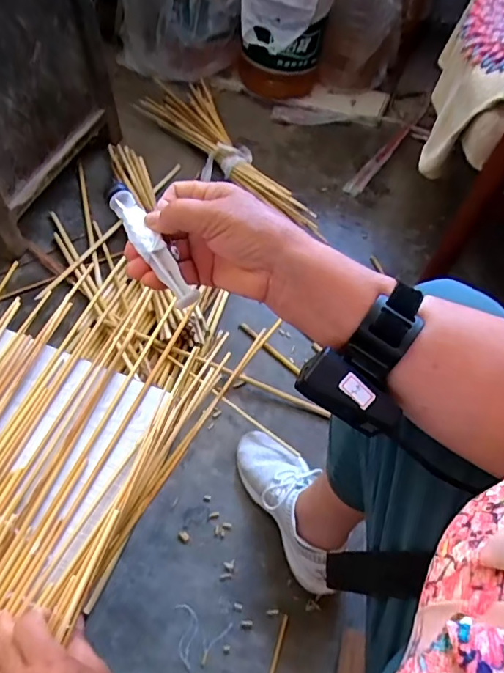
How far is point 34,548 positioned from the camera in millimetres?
441

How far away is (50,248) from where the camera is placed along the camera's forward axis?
1.002 metres

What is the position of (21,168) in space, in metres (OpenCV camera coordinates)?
(-0.443, -0.322, 0.912)

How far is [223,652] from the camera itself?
2.209ft

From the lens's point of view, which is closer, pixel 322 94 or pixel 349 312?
pixel 349 312

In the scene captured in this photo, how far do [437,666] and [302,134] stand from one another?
3.993 feet

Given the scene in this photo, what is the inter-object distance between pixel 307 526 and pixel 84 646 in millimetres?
321

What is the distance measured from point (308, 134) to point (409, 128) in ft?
0.988

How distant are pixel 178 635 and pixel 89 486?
0.351 m

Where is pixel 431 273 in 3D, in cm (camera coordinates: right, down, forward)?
(37.8, -13.4, 100.2)

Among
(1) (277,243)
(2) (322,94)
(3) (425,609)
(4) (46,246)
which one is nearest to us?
(3) (425,609)

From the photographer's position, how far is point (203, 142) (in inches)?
46.35

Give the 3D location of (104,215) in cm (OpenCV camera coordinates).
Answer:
(-34.1, -28.0, 109.6)

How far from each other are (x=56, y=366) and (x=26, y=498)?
0.146m

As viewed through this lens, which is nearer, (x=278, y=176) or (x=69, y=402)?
(x=69, y=402)

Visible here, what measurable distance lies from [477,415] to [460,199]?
1.011m

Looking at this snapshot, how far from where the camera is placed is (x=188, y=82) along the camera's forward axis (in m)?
1.366

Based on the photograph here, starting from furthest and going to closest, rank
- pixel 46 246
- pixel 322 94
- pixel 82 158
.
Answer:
1. pixel 322 94
2. pixel 82 158
3. pixel 46 246

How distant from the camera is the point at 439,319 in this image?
1.070ft

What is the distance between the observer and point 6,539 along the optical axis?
0.444 m

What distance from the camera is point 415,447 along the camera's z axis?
0.339 m

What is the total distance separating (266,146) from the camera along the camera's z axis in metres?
1.292

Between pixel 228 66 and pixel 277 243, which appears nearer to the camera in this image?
pixel 277 243
